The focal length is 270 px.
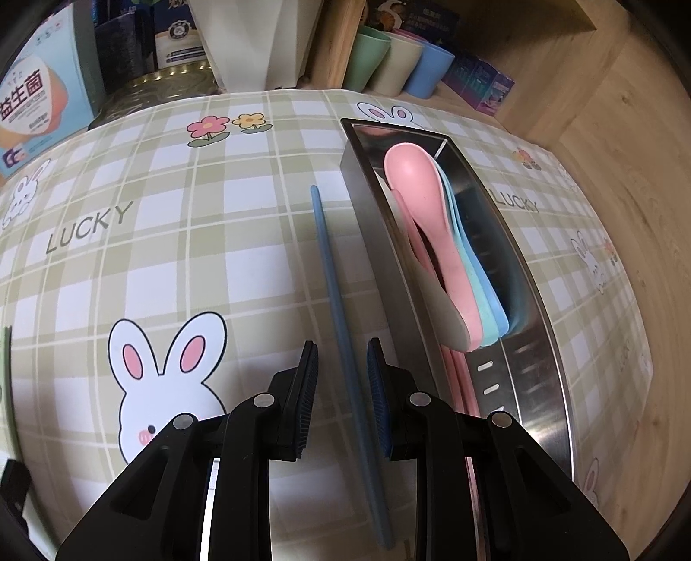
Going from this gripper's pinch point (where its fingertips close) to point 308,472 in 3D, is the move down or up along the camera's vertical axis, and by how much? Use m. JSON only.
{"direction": "down", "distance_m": 0.052}

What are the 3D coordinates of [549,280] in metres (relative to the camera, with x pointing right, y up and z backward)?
(0.204, 0.006, -0.202)

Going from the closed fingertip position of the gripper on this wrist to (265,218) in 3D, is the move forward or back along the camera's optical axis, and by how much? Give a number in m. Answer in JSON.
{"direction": "forward", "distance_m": 0.030}

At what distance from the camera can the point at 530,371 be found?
13.2 centimetres

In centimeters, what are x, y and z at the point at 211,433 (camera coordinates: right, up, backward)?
(-4.0, -4.5, -6.6)

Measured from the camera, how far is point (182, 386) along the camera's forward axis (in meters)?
0.108

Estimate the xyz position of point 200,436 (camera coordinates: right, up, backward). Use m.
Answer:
(-0.042, -0.045, -0.063)

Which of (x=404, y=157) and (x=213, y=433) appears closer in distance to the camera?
(x=213, y=433)

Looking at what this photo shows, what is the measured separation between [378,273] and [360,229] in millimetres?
36

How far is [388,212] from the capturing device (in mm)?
127

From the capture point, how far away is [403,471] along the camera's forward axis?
111mm

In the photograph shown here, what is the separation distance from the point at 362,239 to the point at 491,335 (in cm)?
10.1

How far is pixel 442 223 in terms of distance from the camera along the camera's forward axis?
15.7 cm

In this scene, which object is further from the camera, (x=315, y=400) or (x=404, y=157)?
(x=404, y=157)

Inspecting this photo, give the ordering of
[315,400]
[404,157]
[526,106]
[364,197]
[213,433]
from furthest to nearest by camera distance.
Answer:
[526,106] > [404,157] > [364,197] > [315,400] > [213,433]

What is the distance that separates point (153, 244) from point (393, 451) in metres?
0.165

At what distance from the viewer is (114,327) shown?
4.28 inches

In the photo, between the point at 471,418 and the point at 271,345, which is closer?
the point at 471,418

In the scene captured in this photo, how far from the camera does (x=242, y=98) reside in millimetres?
222

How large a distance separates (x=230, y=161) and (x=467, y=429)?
0.215 m

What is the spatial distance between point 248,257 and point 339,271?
5.3cm

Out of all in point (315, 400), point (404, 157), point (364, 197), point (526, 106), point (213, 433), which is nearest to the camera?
point (213, 433)

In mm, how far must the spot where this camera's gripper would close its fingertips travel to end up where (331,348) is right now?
9

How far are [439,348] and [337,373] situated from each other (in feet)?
0.175

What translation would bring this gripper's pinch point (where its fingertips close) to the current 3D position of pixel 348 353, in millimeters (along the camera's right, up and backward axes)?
(3, 2, -3)

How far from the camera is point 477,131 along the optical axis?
311 mm

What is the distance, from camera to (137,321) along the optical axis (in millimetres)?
114
